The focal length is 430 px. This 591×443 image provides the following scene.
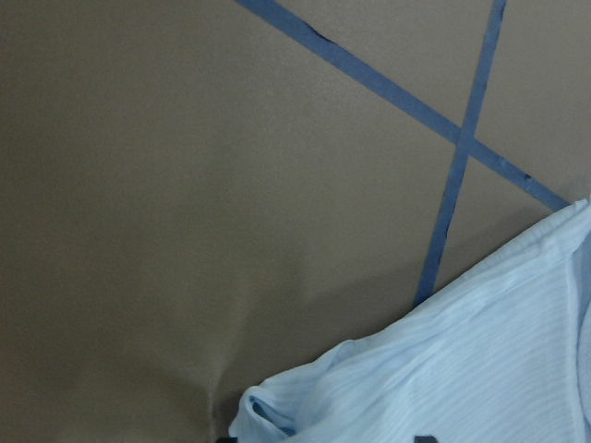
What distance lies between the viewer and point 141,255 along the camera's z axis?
0.147 metres

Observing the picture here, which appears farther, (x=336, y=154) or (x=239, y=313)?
(x=336, y=154)

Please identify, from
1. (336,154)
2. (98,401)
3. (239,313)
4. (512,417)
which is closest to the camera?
(98,401)

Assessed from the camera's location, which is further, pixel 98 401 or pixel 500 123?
pixel 500 123

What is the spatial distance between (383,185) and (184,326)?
0.342ft

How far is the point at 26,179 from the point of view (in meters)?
0.132

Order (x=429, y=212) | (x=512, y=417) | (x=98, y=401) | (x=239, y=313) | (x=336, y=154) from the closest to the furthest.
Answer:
(x=98, y=401), (x=239, y=313), (x=336, y=154), (x=429, y=212), (x=512, y=417)

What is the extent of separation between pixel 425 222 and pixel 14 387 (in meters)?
0.173

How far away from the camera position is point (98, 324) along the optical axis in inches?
5.54

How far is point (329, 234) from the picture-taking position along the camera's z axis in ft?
0.589

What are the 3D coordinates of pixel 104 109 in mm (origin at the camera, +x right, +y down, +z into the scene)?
(-63, -38, 142)

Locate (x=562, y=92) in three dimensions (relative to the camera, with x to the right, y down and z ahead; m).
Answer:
(0.161, -0.079, 0.258)

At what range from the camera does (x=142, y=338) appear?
0.147 metres

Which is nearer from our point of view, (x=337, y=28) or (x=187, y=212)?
(x=187, y=212)

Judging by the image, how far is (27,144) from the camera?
0.435 ft

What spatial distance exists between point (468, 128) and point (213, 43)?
135 millimetres

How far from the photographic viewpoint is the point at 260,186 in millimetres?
166

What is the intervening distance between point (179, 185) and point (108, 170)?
2.4 centimetres

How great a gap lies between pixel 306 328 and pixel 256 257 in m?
0.037

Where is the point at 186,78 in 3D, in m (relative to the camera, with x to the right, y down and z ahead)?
(-0.039, -0.052, 0.154)

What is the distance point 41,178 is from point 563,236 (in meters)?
0.259

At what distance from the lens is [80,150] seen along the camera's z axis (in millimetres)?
139

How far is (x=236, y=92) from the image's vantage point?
162mm
